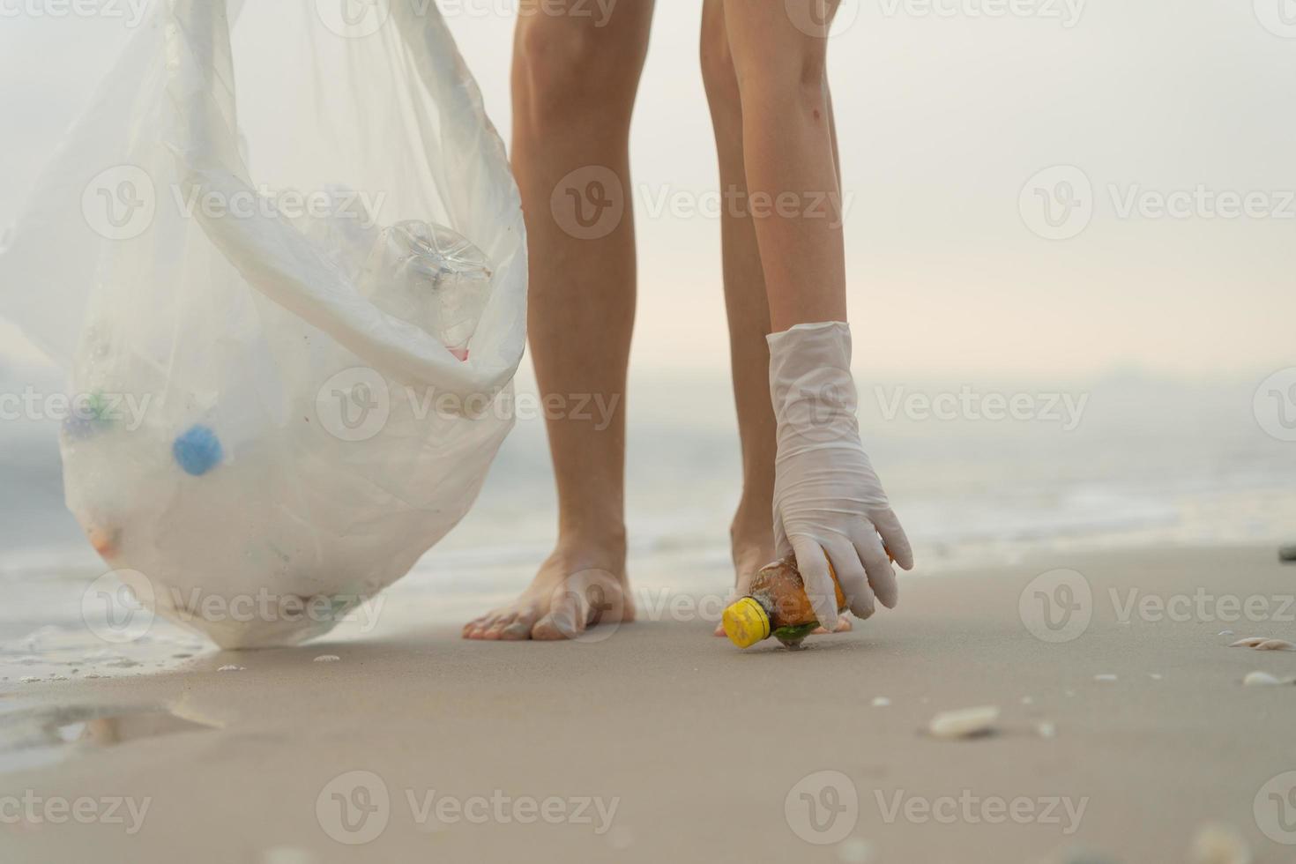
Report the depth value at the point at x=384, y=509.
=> Along the camera's viewing axis, the point at x=384, y=509 is 1.366 m out.
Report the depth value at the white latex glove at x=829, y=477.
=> Along the camera's viewing axis, the white latex glove at x=829, y=477 is 1.283 m out.
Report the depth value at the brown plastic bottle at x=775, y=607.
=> Along the camera's viewing axis, the brown plastic bottle at x=775, y=607 is 1.270 m out.
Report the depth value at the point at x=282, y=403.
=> Along the camera's viewing axis, the point at x=282, y=403 is 1.311 m out.
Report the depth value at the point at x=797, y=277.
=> Along the camera's viewing axis, the point at x=797, y=277 is 1.318 m out.
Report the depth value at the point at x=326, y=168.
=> Along the camera's viewing axis, the point at x=326, y=168 is 1.430 m out.
